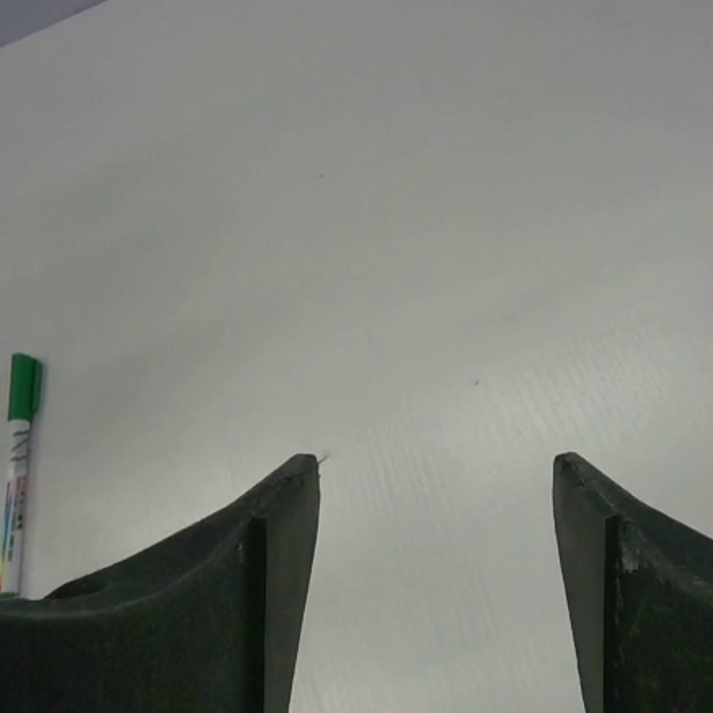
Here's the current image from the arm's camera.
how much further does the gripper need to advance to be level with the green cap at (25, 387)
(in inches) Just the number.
5.7

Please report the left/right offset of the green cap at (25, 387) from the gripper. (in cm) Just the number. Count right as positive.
-23.0

